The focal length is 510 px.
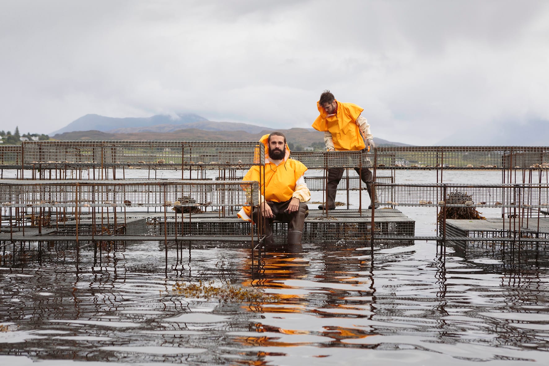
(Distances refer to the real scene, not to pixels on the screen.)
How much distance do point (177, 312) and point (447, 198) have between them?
5.42 meters

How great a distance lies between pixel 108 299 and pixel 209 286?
104 cm

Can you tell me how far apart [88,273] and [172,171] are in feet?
117

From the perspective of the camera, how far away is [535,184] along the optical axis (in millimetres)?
8195

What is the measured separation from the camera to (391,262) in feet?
23.0

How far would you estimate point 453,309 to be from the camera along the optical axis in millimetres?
4570

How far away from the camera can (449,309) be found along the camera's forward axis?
15.0 ft

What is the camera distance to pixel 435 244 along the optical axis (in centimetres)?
898

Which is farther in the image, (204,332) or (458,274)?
(458,274)

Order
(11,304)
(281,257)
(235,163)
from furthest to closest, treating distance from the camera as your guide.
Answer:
1. (235,163)
2. (281,257)
3. (11,304)

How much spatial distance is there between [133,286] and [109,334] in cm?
164

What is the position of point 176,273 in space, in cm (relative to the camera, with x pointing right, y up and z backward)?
(-121, -111, -626)

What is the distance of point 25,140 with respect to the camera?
10508 mm

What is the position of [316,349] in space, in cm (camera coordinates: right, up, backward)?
(30, -117, -359)

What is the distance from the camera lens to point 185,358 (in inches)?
134

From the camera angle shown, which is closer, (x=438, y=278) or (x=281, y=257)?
(x=438, y=278)

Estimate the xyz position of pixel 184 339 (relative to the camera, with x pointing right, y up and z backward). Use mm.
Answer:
(-663, -1151, -3748)

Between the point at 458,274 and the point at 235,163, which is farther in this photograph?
the point at 235,163

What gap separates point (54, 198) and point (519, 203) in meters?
7.68

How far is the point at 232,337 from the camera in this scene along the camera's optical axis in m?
3.79

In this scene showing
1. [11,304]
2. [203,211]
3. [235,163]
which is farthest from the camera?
[203,211]

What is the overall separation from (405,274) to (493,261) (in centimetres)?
174

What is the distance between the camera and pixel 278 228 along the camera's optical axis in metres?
9.55
